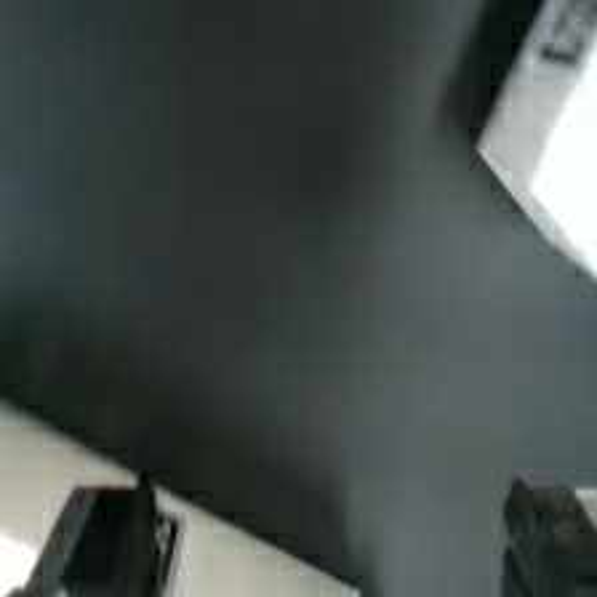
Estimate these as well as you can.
- Point (430, 449) — depth in meters? Round it. Reply in plain English.
- Roughly 0.16 metres.
- Compared with point (411, 475), is point (35, 187) closer to the camera? Reply YES or NO.
- YES.
- Tell me the distance from the camera to point (409, 547). Answer in meters. Round it. Reply in plain English.
- Approximately 0.17 metres.
- Guess how far point (179, 379) is from the lens. Answer in meters. Round it. Reply in plain English.
- It's about 0.15 metres away.
- What's the camera depth reading for point (385, 262) in meters? Round it. Reply in plain English.
- 0.14 metres.
- What's the distance to point (398, 334) from the camera position in meters? Round it. Reply in plain English.
- Approximately 0.15 metres.
